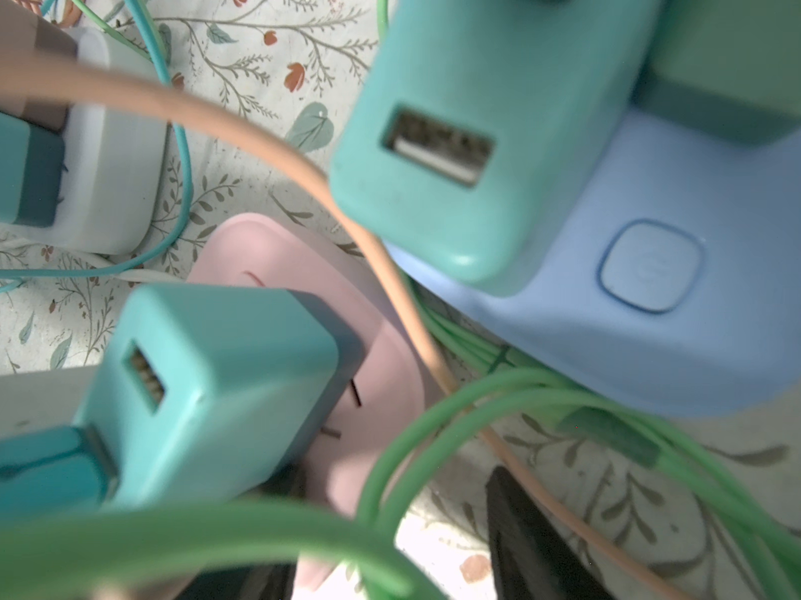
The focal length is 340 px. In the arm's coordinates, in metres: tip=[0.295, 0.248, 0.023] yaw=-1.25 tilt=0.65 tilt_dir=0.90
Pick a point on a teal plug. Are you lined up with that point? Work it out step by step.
Teal plug: pixel (225, 373)
Where the gripper would land, going straight down: (419, 453)
Offset right in the picture ≈ -0.008 m
Offset up in the picture ≈ 0.036 m
Picture right, in the arm's axes = (cos(yaw), sin(yaw)) = (cos(-1.25), sin(-1.25)) = (0.315, -0.949)
Picture up, in the arm's axes = (-sin(yaw), cos(yaw)) = (0.949, 0.315)
Move = offset right × picture right + offset up × picture up = -0.008 × (0.315, -0.949) + 0.036 × (0.949, 0.315) = (0.032, 0.019) m
Goal = tip + move = (0.295, 0.248) + (0.032, 0.019) = (0.327, 0.267) m
Length of the move = √(0.032² + 0.019²) = 0.037 m
Lined up (within 0.02 m)? 0.037 ≥ 0.02, so no
